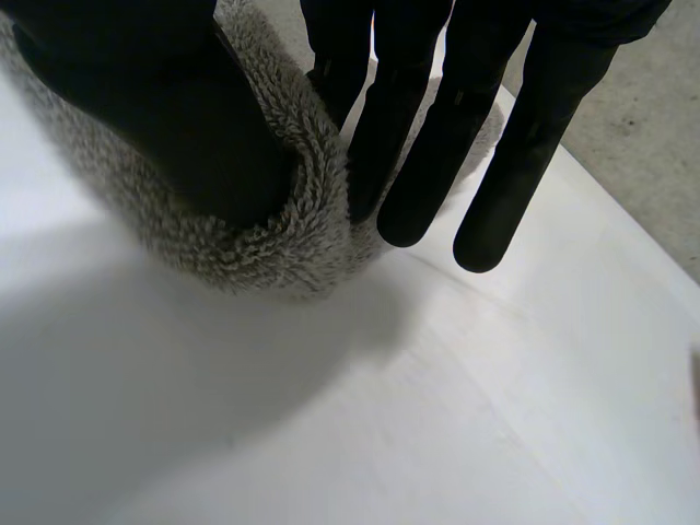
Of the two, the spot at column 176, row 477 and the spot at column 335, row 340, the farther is the spot at column 335, row 340.
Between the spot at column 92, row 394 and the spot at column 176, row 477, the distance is 28 millimeters.
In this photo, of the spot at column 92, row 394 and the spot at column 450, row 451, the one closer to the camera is the spot at column 92, row 394.
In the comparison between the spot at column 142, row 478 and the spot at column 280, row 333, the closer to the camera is the spot at column 142, row 478.
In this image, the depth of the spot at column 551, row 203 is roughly 388 millimeters.
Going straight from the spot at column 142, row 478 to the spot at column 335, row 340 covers 74 millimeters.
